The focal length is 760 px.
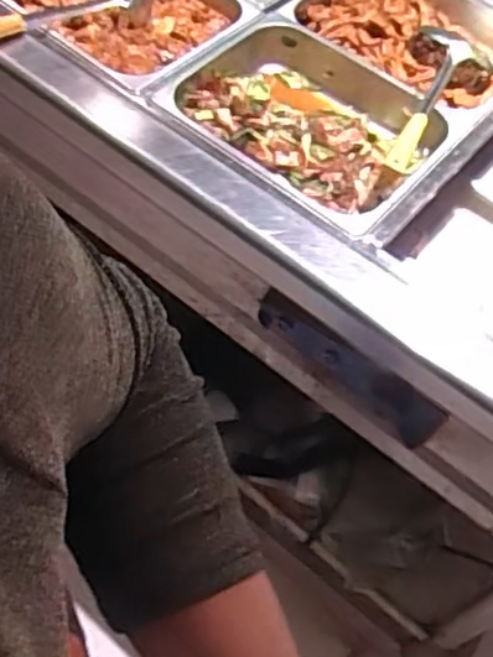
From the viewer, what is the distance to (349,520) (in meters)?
1.199

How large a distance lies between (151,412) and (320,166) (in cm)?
61.1

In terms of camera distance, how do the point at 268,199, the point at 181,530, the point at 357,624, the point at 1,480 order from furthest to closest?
the point at 357,624 > the point at 268,199 > the point at 181,530 > the point at 1,480

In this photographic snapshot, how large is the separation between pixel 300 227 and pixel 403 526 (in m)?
0.572

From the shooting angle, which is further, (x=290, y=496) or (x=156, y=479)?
(x=290, y=496)

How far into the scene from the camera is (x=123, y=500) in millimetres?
397

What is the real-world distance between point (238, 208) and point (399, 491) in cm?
57.8

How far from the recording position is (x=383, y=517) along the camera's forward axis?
1.184 metres

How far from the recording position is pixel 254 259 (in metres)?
0.818

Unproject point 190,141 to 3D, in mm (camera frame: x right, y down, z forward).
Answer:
(-64, -212, 846)

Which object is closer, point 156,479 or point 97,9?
point 156,479

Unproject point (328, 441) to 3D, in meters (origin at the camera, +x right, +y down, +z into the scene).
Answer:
(0.131, 0.179, 1.233)

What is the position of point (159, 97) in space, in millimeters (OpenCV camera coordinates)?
(-105, -280, 898)

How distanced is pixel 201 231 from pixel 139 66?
0.256m

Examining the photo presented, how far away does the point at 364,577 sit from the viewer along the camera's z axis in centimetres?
119.7

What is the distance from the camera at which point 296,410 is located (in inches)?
50.12

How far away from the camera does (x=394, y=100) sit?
97.1cm

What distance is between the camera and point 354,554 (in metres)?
1.199

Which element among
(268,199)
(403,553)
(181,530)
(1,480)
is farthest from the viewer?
(403,553)

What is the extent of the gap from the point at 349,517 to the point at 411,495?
3.98 inches

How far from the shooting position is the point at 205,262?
923 millimetres

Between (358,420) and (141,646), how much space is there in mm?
547

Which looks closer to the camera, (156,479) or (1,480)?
(1,480)
